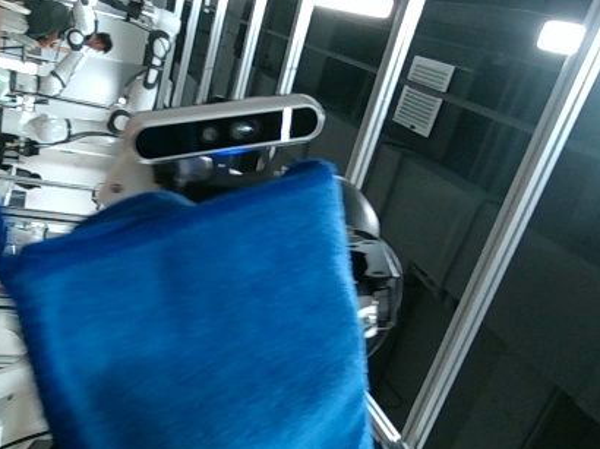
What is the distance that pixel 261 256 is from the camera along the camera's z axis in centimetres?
14.3

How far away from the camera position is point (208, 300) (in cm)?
13.5

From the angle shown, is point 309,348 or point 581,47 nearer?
point 309,348

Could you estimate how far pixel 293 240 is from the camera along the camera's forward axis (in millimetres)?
148

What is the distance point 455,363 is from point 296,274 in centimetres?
114.6

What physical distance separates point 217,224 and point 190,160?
0.447 ft

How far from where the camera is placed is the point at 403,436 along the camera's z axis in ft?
4.226

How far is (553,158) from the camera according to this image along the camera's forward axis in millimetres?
1075

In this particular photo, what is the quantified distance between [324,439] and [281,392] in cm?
2.3

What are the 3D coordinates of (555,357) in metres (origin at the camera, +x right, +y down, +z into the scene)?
(1.152, 0.607, 2.613)

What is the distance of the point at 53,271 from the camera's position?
0.116 meters

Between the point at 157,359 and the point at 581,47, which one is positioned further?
the point at 581,47

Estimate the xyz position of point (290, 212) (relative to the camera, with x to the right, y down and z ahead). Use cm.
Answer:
(-0.3, -0.3, 14.7)

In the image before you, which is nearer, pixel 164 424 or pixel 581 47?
pixel 164 424

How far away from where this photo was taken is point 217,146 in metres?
0.268

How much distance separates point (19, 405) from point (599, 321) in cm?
232.6

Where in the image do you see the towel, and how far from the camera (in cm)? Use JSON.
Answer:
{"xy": [195, 391], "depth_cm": 13.3}

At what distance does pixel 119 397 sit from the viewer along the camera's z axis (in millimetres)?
123
